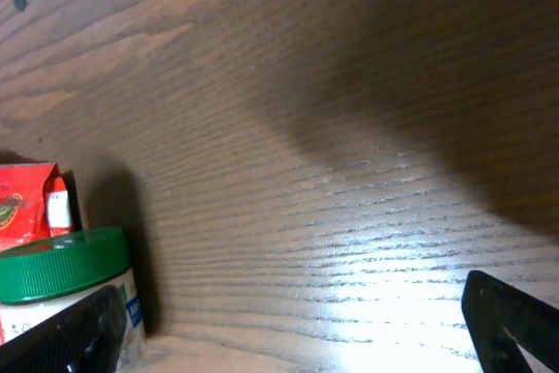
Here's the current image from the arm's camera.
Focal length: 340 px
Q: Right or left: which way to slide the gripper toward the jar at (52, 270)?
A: Left.
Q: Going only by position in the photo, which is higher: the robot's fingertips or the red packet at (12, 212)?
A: The red packet at (12, 212).
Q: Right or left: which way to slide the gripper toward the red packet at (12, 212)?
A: Left.
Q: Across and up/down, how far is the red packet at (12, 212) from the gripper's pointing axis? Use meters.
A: Left by 0.189 m; down by 0.042 m.
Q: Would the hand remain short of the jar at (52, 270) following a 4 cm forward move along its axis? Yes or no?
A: Yes.
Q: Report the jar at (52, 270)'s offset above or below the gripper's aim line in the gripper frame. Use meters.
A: Down by 0.038 m.
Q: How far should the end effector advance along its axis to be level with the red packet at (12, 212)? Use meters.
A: 0.129 m.
